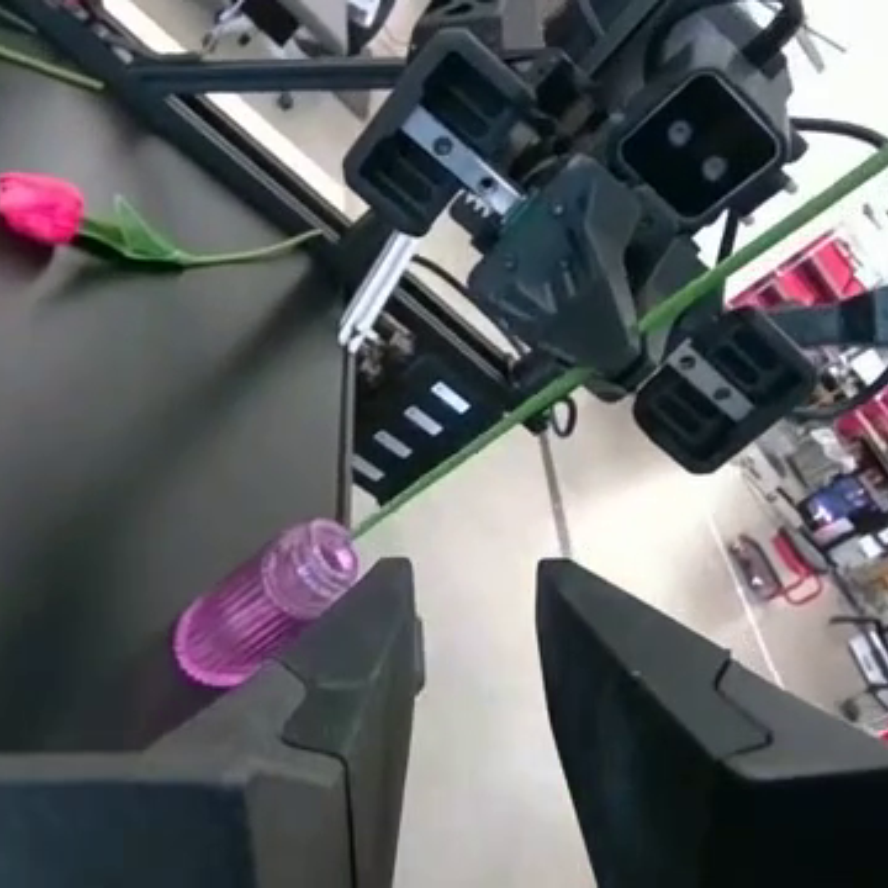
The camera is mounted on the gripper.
Q: Sideways, where's the bloom at x=40, y=201 compared to the fingertips?
A: 21.1 centimetres to the left.
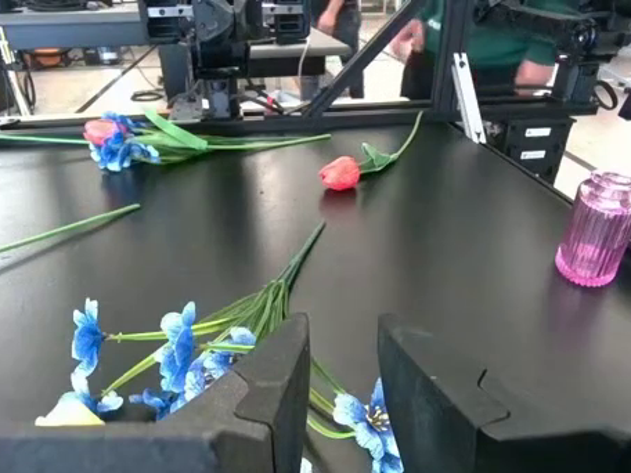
Q: Sideways, where's the stem at x=111, y=215 compared to the fingertips?
A: 21.2 centimetres to the left.
